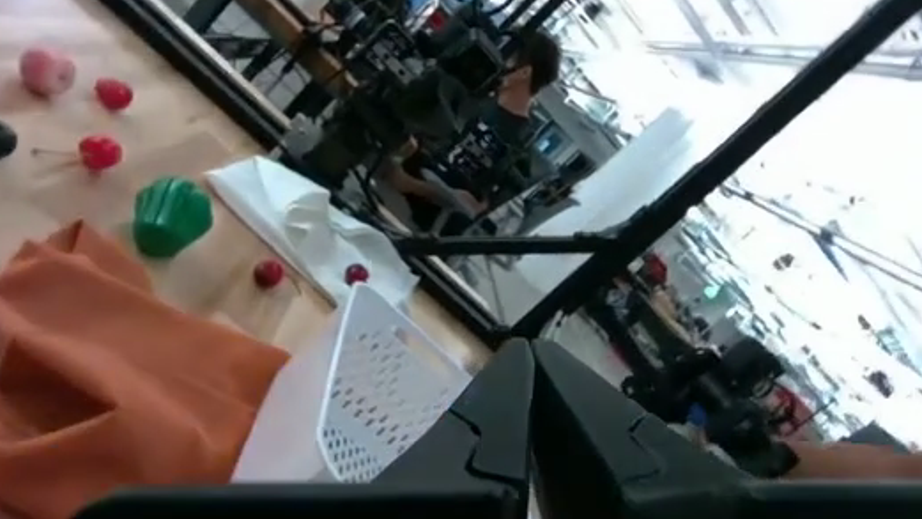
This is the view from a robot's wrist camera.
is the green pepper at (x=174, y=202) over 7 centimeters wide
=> Nope
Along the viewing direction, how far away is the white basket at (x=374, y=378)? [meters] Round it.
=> Close to 0.40 meters.
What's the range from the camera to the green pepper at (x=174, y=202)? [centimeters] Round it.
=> The green pepper at (x=174, y=202) sits about 38 centimeters away.
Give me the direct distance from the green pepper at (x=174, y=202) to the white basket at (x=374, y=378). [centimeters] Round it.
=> It comes to 18 centimeters.
